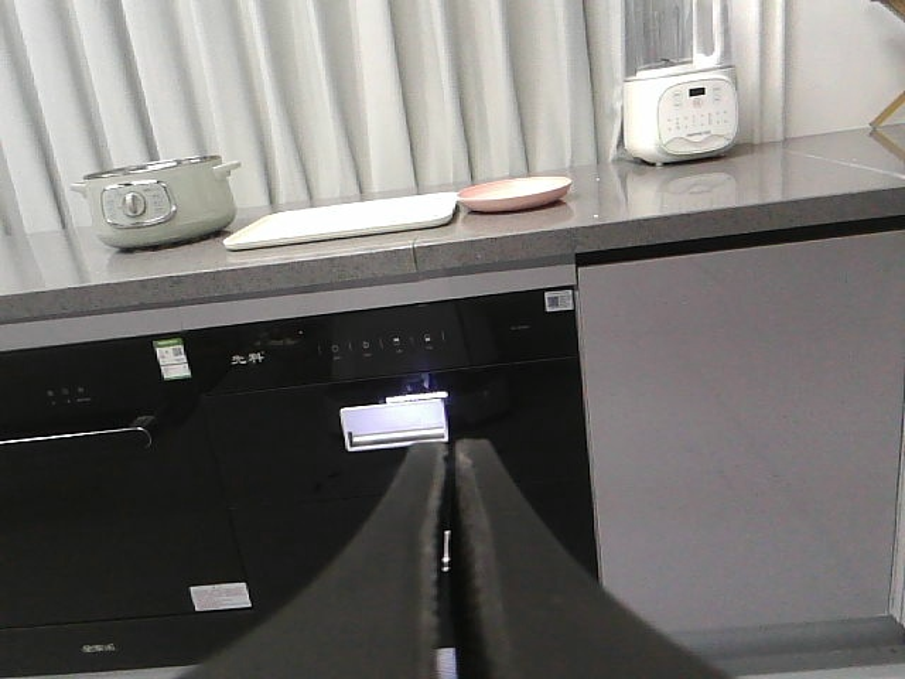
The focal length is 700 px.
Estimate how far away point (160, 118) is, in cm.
158.9
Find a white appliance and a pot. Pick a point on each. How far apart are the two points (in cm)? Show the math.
White appliance: pixel (680, 95), depth ≈ 131.4 cm
Pot: pixel (159, 201), depth ≈ 119.6 cm
Gap across the image ≈ 94.9 cm
Depth gap = 131.4 - 119.6 = 11.8 cm
Distance = sqrt(gap across the image^2 + depth gap^2) = sqrt(94.9^2 + 11.8^2) = 95.6 cm
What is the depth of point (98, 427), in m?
1.122
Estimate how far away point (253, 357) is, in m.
1.076
